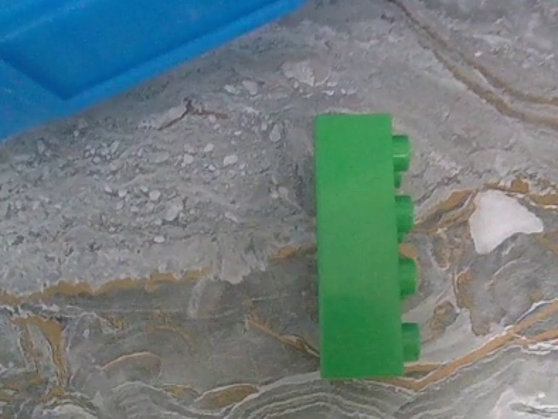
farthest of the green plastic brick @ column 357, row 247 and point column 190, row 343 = point column 190, row 343
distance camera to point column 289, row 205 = 16.6 cm
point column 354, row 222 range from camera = 13.1 cm
